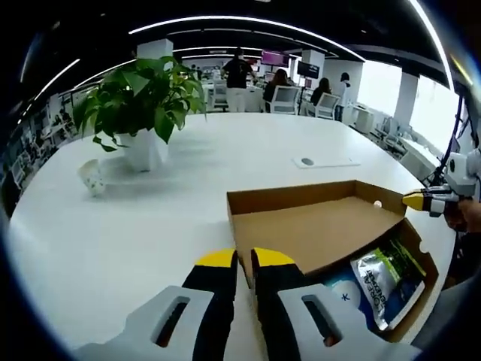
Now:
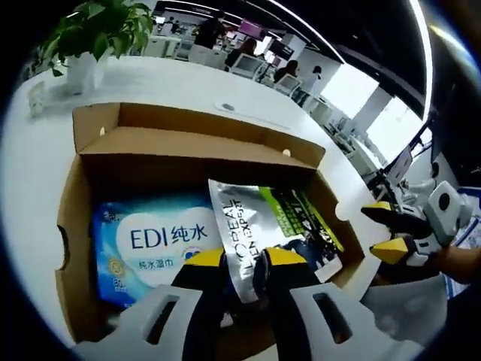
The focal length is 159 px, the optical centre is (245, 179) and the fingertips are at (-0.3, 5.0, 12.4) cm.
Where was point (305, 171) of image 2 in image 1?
[399, 223]
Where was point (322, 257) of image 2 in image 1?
[414, 286]
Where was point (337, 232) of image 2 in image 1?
[421, 262]
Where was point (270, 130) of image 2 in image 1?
[359, 182]
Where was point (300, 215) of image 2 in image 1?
[399, 260]
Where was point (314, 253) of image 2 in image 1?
[410, 286]
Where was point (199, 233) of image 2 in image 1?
[345, 298]
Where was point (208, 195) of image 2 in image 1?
[352, 273]
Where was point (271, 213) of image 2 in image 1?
[386, 269]
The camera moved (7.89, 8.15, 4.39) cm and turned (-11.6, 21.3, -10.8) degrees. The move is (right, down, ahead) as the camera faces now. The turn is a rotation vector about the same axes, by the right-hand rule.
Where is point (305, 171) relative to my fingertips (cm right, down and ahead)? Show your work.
Same point in image 1: (399, 223)
Lens distortion: too large to triangulate
Depth ≈ 21.8 cm
Right of the camera ≈ 8.6 cm
Down from the camera ≈ -1.2 cm
From the fingertips = (right, down, depth) - fingertips = (8.6, -1.2, 21.8) - (-0.3, 5.0, 12.4) = (8.9, -6.2, 9.4) cm
If I closed now, would that point be between the fingertips? no
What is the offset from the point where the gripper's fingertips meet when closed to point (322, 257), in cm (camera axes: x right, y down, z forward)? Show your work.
Same point in image 1: (414, 286)
Lens distortion: too large to triangulate
Depth ≈ 14.6 cm
Right of the camera ≈ 8.4 cm
Down from the camera ≈ 8.7 cm
From the fingertips = (right, down, depth) - fingertips = (8.4, 8.7, 14.6) - (-0.3, 5.0, 12.4) = (8.7, 3.7, 2.2) cm
If I closed now, would that point be between the fingertips? no
